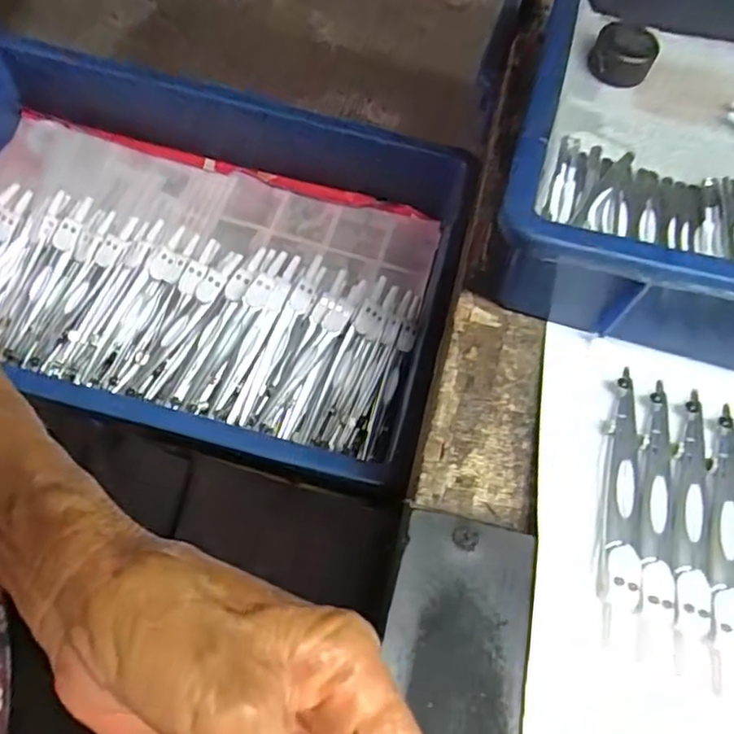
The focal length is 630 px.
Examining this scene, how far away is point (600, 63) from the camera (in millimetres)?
388

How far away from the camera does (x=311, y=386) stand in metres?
0.431

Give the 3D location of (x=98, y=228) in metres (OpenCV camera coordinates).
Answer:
(-0.191, -0.099, 0.450)

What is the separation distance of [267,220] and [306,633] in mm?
431

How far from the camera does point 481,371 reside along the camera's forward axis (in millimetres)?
304

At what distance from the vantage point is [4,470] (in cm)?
19.0

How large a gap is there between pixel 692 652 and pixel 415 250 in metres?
0.369

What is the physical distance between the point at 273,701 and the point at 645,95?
1.305ft

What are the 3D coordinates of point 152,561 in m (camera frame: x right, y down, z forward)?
(-0.055, 0.050, 0.163)

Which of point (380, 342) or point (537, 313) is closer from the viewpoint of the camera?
point (537, 313)

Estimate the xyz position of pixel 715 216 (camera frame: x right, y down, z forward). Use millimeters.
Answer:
(188, -81, 340)

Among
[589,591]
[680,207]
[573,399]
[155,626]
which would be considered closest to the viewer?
[155,626]

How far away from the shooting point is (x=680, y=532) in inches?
10.66

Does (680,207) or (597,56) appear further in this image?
(597,56)

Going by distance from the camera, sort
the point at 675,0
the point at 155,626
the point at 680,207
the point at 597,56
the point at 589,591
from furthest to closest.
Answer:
the point at 675,0, the point at 597,56, the point at 680,207, the point at 589,591, the point at 155,626

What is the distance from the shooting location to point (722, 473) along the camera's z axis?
0.938 ft

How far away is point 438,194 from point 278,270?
182 millimetres

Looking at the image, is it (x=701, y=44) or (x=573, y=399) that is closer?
(x=573, y=399)

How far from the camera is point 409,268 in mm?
531

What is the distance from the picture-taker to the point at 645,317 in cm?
28.6

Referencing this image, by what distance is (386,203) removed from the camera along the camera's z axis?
1.837 feet

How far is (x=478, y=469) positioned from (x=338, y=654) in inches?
5.09

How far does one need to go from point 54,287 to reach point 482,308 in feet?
0.989
